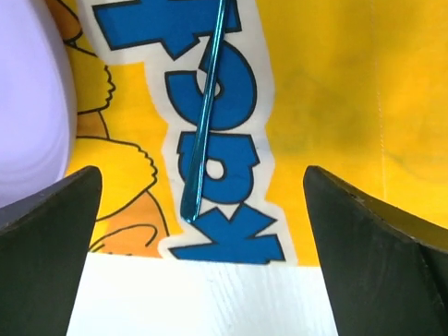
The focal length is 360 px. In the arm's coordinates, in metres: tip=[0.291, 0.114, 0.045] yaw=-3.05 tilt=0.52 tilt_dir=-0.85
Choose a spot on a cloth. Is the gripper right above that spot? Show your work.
Cloth: at (330, 35)
Going straight down, the gripper lands at: (224, 134)
Error right in the image ≈ 0.042 m
Error up in the image ≈ 0.053 m
Image right, in the arm's axes = (cos(yaw), sin(yaw)) = (cos(-3.05), sin(-3.05)) = (-0.996, -0.091)
Image up, in the arm's axes = (-sin(yaw), cos(yaw)) = (0.091, -0.996)
Move = error right × image right + error up × image up = 0.042 × (-0.996, -0.091) + 0.053 × (0.091, -0.996) = (-0.037, -0.057) m
Target = tip + move = (0.291, 0.114) + (-0.037, -0.057) = (0.254, 0.057) m
Length of the move = √((-0.037)² + (-0.057)²) = 0.068 m
Lined up (within 0.02 m)? 0.068 ≥ 0.02, so no
